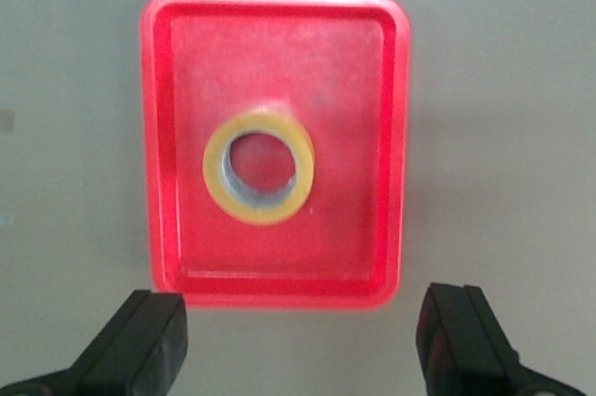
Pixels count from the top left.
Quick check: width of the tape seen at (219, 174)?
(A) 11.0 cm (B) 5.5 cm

A

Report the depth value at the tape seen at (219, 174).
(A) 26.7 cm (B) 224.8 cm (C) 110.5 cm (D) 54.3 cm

D

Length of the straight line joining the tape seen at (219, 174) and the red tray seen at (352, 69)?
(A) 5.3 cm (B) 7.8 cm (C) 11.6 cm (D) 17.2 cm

D

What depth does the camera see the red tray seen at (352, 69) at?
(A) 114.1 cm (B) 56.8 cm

B

